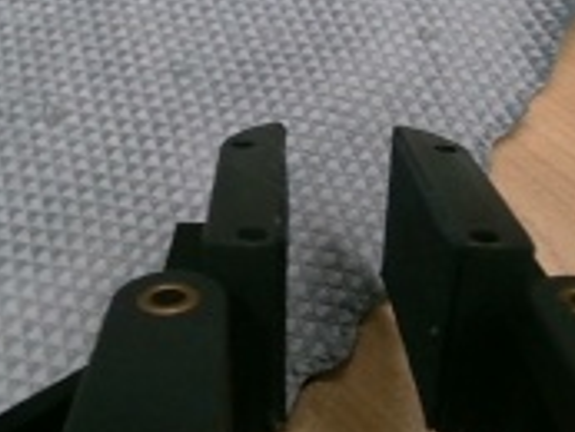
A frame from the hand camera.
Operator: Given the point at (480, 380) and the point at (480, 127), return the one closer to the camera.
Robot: point at (480, 380)
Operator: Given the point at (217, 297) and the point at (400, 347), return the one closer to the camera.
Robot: point at (217, 297)
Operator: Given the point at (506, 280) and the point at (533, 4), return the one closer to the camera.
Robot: point at (506, 280)
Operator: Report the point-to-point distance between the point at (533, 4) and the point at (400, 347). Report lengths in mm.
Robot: 74
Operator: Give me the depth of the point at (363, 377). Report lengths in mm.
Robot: 118
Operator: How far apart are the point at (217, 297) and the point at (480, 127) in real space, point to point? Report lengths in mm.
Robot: 78
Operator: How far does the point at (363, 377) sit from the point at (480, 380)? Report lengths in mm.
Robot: 41
